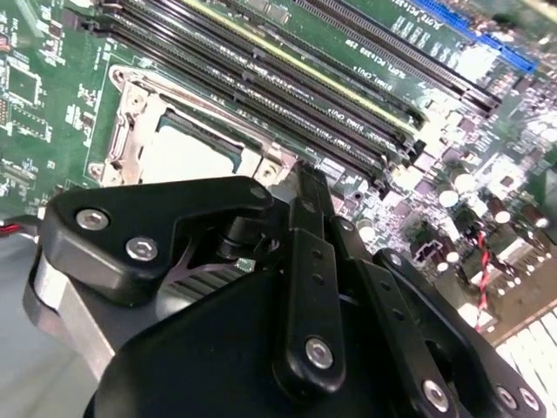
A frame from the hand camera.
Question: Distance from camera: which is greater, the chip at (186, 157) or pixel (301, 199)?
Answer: the chip at (186, 157)

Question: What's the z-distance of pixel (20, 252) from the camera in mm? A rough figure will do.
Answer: 201 mm

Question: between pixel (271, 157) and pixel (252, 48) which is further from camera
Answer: pixel (271, 157)

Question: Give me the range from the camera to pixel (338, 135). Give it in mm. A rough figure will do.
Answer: 154 mm

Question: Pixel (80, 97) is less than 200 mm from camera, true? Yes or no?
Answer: yes

